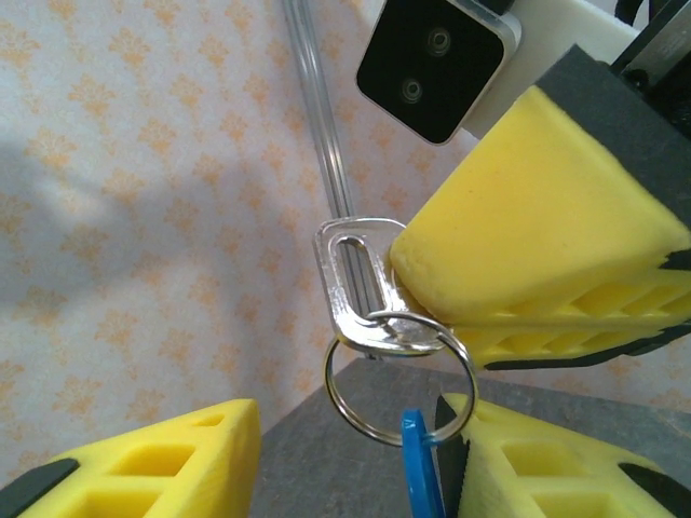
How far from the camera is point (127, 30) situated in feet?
1.96

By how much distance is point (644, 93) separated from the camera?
0.336ft

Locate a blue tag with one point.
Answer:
(420,465)

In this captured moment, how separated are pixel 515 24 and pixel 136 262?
599 mm

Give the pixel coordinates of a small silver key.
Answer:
(361,283)

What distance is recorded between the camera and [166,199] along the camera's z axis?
2.108 feet

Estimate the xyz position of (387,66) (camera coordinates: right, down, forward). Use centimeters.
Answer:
(1.6, -6.6, 14.5)

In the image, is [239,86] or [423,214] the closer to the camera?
[423,214]

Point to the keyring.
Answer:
[397, 386]

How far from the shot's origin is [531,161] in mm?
64

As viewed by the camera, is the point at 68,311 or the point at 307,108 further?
the point at 307,108

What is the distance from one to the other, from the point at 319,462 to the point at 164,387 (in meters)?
0.26

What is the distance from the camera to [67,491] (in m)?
0.06

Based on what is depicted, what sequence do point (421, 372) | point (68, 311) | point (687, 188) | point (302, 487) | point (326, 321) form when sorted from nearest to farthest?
1. point (687, 188)
2. point (68, 311)
3. point (302, 487)
4. point (421, 372)
5. point (326, 321)

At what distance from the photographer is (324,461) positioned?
65.0cm

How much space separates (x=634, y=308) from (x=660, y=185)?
0.073 feet

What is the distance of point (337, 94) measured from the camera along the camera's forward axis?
843 millimetres

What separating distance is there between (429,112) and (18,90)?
0.57m

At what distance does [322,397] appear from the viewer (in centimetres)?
83.4

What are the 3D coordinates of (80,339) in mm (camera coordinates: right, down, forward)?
(-342, 104, 553)
